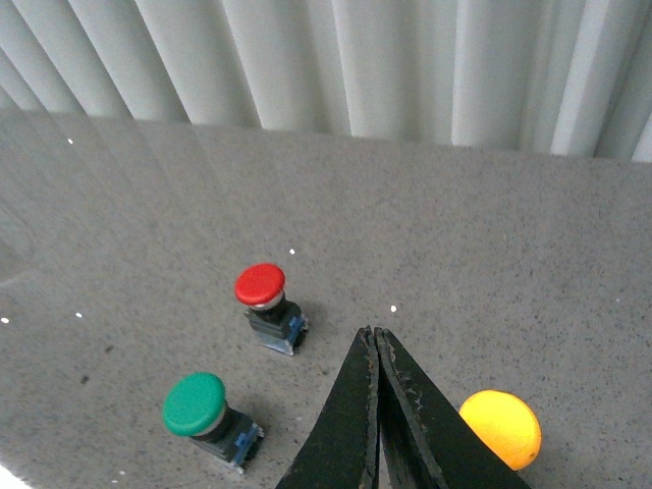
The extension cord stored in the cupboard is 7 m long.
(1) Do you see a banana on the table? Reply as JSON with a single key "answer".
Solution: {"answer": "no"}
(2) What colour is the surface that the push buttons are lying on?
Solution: Speckled grey
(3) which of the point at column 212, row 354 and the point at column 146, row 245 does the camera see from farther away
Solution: Looks like the point at column 146, row 245.
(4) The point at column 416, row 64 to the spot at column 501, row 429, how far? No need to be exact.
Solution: About 45 cm.
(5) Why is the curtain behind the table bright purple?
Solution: The curtain isn't purple; it's a pale whitish grey.
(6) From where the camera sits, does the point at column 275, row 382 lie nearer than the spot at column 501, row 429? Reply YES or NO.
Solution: NO
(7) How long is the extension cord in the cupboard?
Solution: The extension cord in the cupboard is 7 m long.
